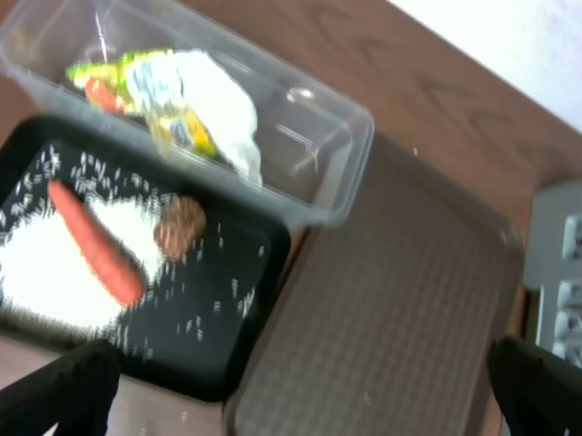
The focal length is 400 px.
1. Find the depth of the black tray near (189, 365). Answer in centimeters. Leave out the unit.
38.4
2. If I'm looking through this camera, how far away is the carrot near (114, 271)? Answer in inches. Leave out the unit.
13.8
